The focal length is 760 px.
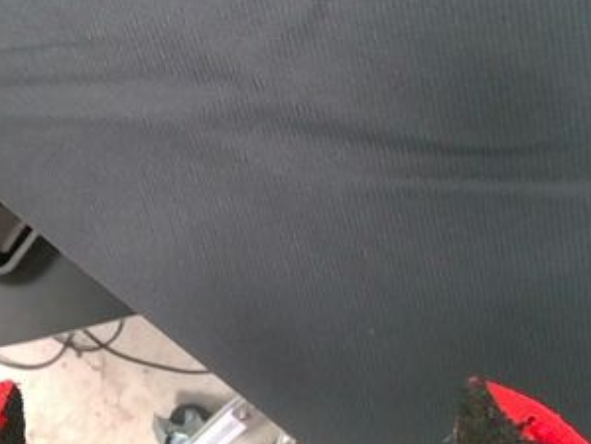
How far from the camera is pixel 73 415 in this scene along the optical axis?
1458 mm

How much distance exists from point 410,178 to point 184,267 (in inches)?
2.22

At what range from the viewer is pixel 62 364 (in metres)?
1.410

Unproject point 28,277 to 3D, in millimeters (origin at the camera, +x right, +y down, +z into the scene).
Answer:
(-324, 67, 890)

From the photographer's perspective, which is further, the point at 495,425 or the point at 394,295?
the point at 394,295

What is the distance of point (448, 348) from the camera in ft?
0.593

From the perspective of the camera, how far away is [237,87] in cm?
16.1

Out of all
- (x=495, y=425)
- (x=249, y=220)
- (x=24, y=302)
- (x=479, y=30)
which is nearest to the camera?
(x=495, y=425)

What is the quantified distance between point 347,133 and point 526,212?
40 mm

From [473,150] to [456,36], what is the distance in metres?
0.024

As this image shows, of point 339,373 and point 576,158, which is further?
point 339,373

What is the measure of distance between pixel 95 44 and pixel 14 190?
0.043 meters

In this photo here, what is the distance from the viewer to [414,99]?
15.8cm

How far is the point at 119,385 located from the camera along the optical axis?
1409mm

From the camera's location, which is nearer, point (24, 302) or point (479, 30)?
point (479, 30)

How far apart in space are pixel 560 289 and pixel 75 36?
117mm

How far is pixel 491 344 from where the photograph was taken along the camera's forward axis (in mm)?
179

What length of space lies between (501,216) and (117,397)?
1353 mm

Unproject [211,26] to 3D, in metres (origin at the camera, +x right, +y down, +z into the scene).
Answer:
(-0.017, -0.040, 0.156)

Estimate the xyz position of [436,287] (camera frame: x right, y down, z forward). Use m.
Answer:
(0.030, 0.014, 0.175)

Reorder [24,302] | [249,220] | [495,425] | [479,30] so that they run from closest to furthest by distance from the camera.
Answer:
[495,425] < [479,30] < [249,220] < [24,302]

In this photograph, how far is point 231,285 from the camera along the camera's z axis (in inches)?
7.12

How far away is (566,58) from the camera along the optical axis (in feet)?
0.497
